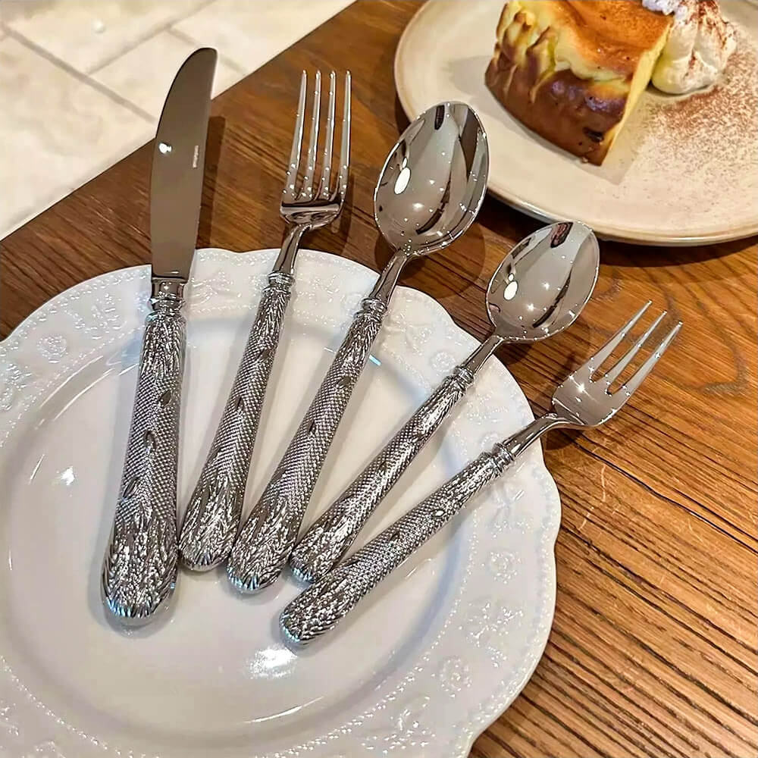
Operator: Tell me how wide the spoon bowl at (433,180) is. Use a full sentence.
Robot: Width-wise, the spoon bowl at (433,180) comes in at 1.7 in.
Operator: Measure the knife for me, longest side. Use a full sentence.
Robot: The estimate for the length of the knife is 8.0 in.
Operator: Which is at less depth: the spoon bowl at (433,180) or the knife? Use a full sentence.
Robot: Of the spoon bowl at (433,180) and the knife, nearest the camera position is the knife.
Operator: i need the depth for the dinner fork at (266,329)
Use a full sentence.
Robot: The estimated depth of the dinner fork at (266,329) from the camera is 16.1 in.
Operator: Length of the spoon bowl at (433,180) (longest side)? Use a full sentence.
Robot: In the real world, the longest dimension of the spoon bowl at (433,180) is about 2.6 in.
Operator: How long would the dinner fork at (266,329) be if I held it up to a ruler? Use a full sentence.
Robot: Tip to tip, the dinner fork at (266,329) measures about 7.1 in.
